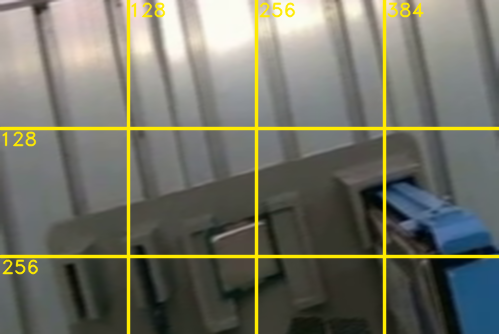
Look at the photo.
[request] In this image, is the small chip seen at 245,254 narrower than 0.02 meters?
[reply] No.
